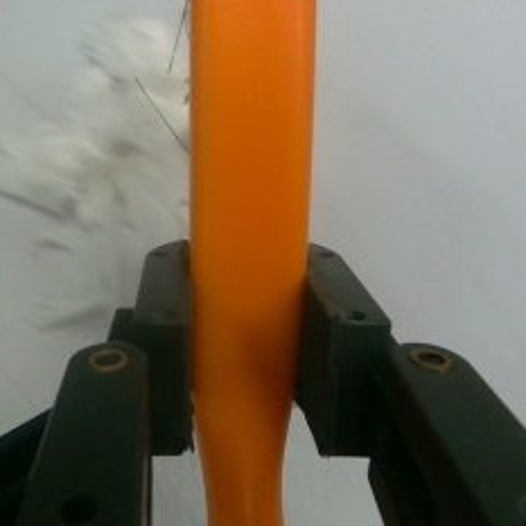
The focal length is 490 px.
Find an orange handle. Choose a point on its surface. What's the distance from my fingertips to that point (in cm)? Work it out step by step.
Where the fingertips would meet: pixel (233, 292), depth ~ 11.2 cm
Orange handle: pixel (253, 21), depth ~ 8.1 cm
Forward = object depth - fingertip depth = 8.1 - 11.2 = -3.1 cm
Right of the fingertips ~ 0.1 cm
Down from the fingertips ~ -4.7 cm
Straight-line distance = sqrt(forward**2 + right**2 + down**2) = sqrt((-3.1)**2 + 0.1**2 + (-4.7)**2) = 5.6 cm
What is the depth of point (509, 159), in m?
0.244
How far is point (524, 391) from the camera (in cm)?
20.3
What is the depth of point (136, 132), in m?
0.242
